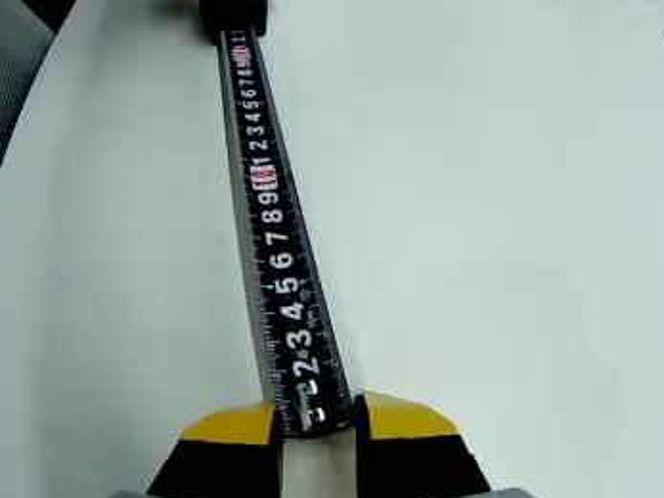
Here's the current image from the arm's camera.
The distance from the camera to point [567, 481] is 11 centimeters.
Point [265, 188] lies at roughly 16 centimeters from the camera.
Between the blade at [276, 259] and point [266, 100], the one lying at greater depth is point [266, 100].
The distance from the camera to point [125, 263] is 16 centimeters.
